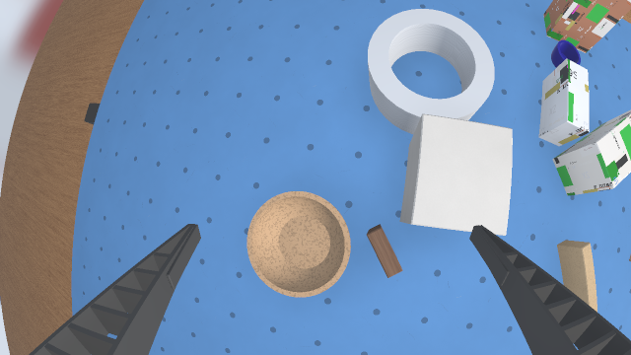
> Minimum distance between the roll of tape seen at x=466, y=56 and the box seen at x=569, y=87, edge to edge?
7.4 centimeters
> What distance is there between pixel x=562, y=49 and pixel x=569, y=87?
10.1 centimeters
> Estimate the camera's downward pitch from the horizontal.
75°
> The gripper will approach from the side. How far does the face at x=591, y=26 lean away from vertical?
0°
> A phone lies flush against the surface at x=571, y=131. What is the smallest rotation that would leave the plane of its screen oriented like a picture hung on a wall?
0°
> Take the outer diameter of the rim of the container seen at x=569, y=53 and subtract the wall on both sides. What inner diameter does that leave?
2.8 centimeters
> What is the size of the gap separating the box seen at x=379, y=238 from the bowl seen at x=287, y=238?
1.5 centimeters
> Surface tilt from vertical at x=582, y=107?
90°
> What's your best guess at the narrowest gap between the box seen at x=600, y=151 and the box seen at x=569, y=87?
0.7 centimeters
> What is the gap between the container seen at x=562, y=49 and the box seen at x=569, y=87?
2.3 centimeters
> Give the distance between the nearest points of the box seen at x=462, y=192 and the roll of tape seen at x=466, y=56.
1.0 centimeters
